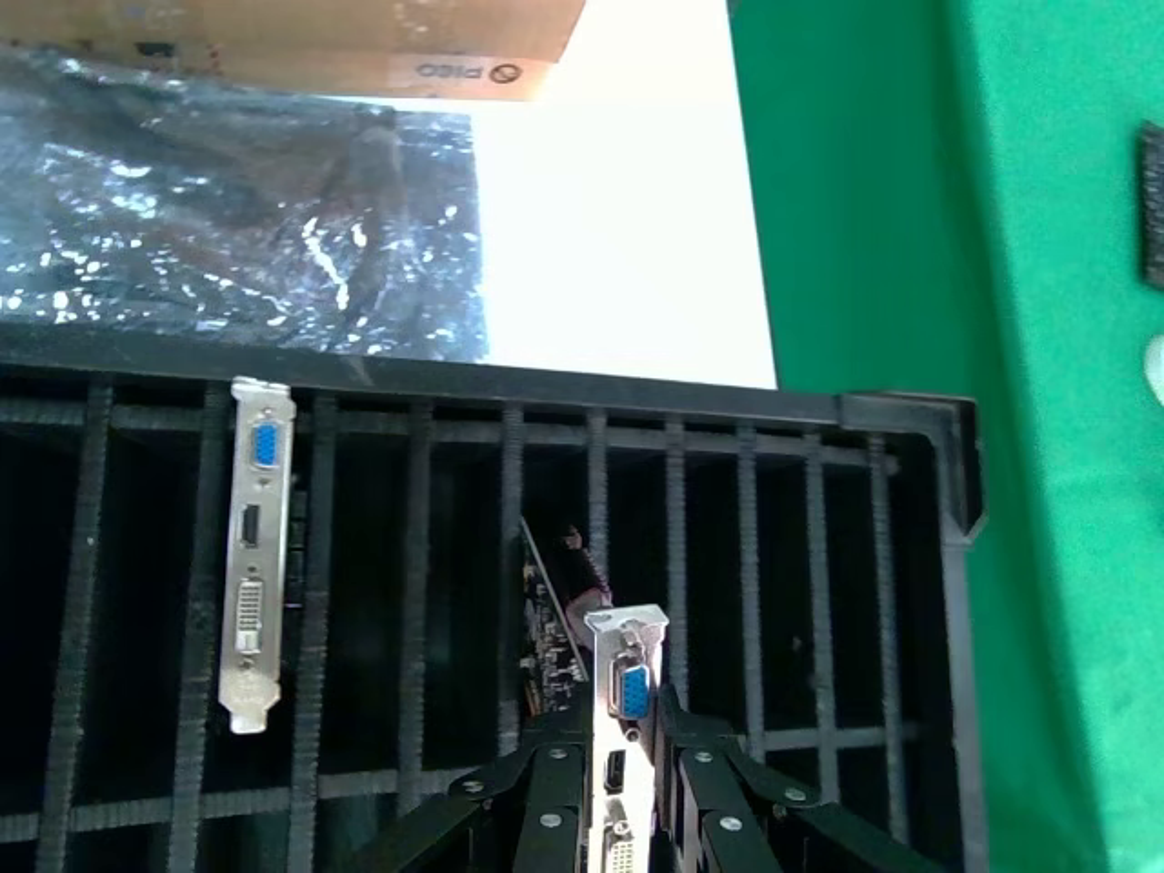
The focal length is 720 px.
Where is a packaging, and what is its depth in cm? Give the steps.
Location: (491, 50)
Endpoints: (66, 50), (562, 50)
Apparent size = 562 - 66 = 496 px
Actual size ~ 25.6 cm
Depth = focal length * actual size / apparent size = 720 * 25.6 / 496 = 37.2 cm
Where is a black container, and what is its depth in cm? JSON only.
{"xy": [793, 526], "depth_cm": 35.2}
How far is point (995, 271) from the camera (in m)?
0.64
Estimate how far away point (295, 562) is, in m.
0.27
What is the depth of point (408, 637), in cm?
28.0
